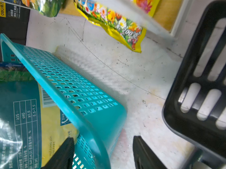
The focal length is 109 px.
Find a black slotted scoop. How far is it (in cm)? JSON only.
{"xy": [218, 86], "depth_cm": 10.6}
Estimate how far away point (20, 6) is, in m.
0.355
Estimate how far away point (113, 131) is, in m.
0.130
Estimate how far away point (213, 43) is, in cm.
9.9
